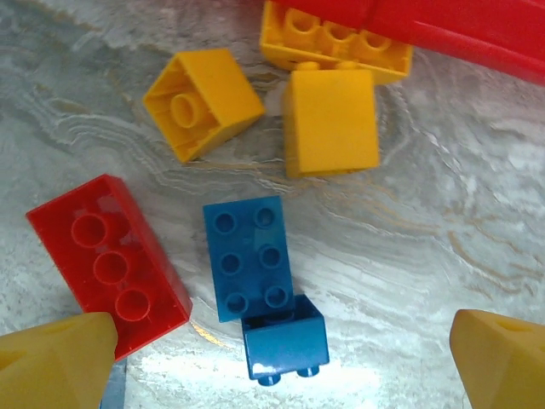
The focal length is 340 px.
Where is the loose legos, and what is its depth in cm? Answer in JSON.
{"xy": [203, 102], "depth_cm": 12.8}
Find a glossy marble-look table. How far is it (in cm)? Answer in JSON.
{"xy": [443, 214], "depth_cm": 16.9}
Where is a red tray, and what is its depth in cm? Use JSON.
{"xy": [443, 35], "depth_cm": 13.0}
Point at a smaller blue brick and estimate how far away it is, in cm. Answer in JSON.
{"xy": [285, 342], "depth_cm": 12.5}
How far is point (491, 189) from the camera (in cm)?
17.3
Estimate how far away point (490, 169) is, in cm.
17.3
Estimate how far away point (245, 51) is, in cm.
15.3
